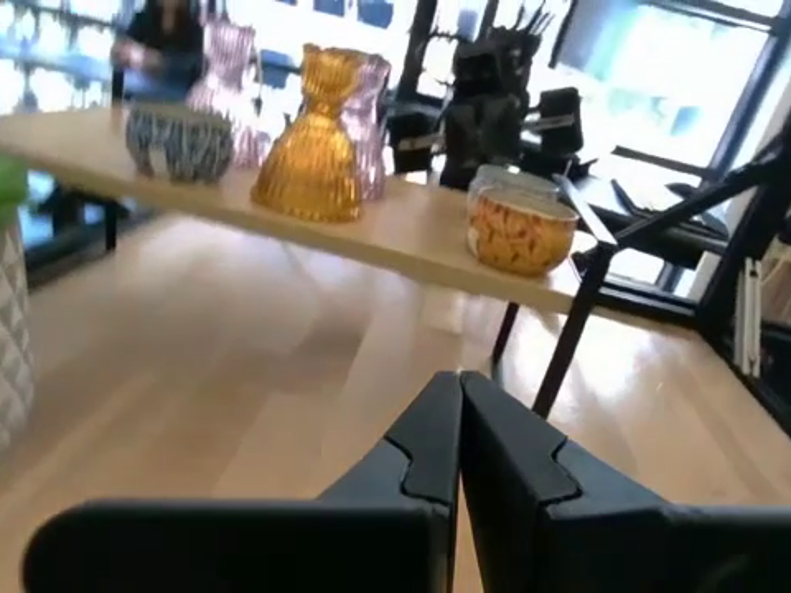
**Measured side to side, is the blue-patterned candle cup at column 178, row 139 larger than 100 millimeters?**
No

